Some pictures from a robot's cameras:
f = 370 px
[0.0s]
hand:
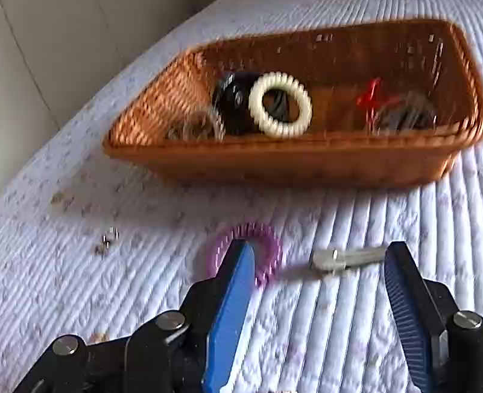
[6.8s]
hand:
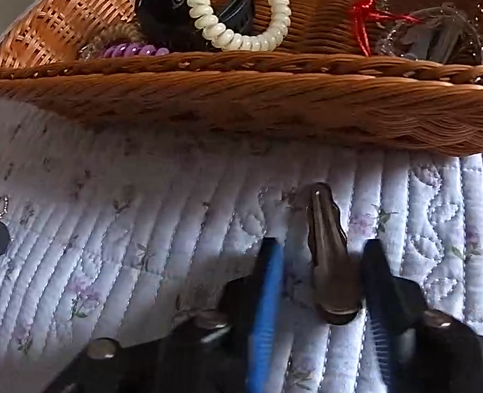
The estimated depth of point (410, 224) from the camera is 12.6 centimetres.
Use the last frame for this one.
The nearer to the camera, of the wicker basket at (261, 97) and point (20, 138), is the wicker basket at (261, 97).
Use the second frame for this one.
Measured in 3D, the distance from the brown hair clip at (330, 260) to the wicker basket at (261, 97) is 5.7 centimetres.
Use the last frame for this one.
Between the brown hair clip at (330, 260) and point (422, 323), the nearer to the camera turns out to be point (422, 323).
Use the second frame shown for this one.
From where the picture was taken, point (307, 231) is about 13.5 centimetres away.
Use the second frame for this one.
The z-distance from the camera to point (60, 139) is 20.5 centimetres.
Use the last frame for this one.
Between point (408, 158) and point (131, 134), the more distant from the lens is point (131, 134).
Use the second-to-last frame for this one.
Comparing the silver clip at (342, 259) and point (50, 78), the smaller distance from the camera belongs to the silver clip at (342, 259).
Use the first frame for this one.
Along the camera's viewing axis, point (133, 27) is 142.9 centimetres out.
